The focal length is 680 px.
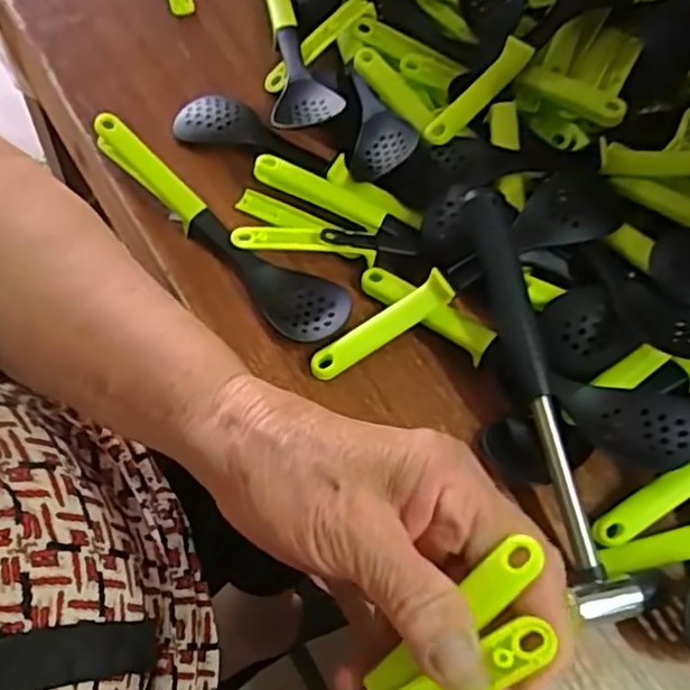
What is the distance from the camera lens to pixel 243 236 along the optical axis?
14.47 inches

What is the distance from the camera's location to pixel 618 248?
374 mm

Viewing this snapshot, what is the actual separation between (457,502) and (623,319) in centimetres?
16.5

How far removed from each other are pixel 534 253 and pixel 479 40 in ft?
0.516

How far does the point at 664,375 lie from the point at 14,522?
0.311 meters

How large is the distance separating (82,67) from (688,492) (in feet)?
1.344

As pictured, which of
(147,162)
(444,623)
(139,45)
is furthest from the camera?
(139,45)

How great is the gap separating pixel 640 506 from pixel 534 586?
0.136 metres

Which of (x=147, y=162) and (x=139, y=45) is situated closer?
(x=147, y=162)

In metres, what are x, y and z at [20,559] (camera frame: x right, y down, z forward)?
(-0.134, 0.089, 0.254)

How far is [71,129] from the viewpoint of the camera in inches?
16.66

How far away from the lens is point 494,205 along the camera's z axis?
0.354m

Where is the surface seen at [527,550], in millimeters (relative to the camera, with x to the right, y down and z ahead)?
(54, 65, 210)

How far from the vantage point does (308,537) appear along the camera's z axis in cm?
21.6

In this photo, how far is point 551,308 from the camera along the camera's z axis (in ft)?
1.173

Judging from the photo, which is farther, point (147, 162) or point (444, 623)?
point (147, 162)

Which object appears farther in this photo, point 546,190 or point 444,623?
point 546,190

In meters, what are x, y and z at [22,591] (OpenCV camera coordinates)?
(-0.131, 0.101, 0.247)

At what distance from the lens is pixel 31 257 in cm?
28.5

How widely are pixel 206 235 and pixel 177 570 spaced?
0.194 m

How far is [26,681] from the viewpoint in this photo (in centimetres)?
23.1

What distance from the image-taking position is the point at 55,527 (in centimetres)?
27.4

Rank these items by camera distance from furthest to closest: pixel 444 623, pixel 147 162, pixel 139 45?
pixel 139 45 > pixel 147 162 > pixel 444 623
